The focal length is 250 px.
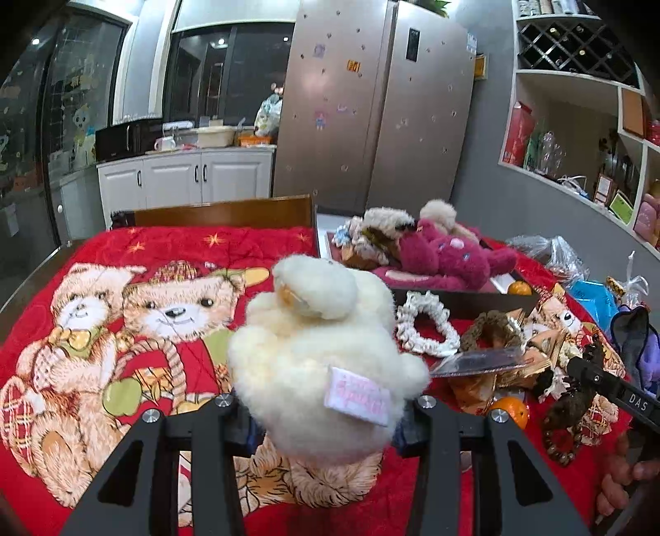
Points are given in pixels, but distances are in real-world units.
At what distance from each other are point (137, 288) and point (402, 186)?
1.18m

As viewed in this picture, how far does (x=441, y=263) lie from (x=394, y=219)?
84mm

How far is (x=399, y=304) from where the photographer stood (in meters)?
0.23

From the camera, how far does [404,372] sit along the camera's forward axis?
0.08m

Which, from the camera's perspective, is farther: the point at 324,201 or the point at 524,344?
the point at 324,201

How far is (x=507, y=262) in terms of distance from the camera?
259 mm

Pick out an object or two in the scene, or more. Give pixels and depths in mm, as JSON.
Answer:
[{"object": "red bear-print quilt", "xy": [124, 256], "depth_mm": 271}, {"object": "tray", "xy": [466, 301], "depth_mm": 246}, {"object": "white scrunchie", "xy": [429, 326], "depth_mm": 241}]

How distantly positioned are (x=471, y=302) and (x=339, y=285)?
21.8 cm

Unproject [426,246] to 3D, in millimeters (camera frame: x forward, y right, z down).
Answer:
(249, 106, -40)

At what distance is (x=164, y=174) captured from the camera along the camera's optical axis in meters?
1.27

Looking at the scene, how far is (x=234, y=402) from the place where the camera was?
7.8cm

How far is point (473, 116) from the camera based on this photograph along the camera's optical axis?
0.94 m

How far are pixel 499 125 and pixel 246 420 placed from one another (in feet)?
4.44

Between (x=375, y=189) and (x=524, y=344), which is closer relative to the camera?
(x=524, y=344)

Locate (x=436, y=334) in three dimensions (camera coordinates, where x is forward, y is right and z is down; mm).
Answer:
(232, 111, 50)

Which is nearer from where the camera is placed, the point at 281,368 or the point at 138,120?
the point at 281,368

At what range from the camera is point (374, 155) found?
1.03 metres

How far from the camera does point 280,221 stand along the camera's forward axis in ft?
1.72
